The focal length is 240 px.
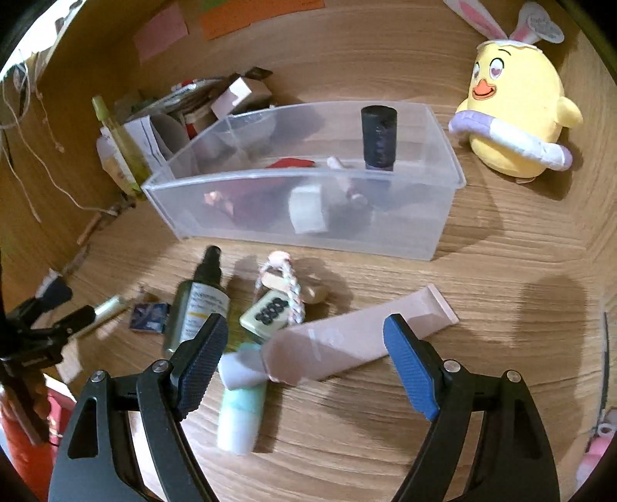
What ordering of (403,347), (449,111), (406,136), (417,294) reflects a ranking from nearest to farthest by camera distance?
(403,347)
(417,294)
(406,136)
(449,111)

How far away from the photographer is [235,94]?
278 millimetres

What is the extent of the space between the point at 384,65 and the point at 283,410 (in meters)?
0.408

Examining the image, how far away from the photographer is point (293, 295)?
0.450 feet

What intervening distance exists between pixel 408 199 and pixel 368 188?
0.024 metres

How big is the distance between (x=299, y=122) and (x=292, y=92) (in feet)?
0.414

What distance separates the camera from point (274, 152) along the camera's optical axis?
0.301 m

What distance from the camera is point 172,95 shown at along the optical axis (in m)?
0.263

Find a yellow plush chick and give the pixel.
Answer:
[517,116]

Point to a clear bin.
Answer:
(405, 219)

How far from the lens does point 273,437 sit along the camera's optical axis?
10.8cm

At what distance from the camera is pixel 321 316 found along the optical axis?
0.506 ft

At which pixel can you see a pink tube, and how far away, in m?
(359, 340), 0.123 m

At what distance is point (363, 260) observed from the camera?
17.6 cm

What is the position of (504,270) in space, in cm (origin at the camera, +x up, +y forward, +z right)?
(-1.1, 13.8, 15.8)

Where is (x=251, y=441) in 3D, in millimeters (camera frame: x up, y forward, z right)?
(-102, 101, -29)

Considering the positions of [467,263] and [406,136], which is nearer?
[467,263]

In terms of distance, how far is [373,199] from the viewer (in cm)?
13.4

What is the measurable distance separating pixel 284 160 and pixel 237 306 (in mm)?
199

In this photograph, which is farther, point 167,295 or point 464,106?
point 464,106
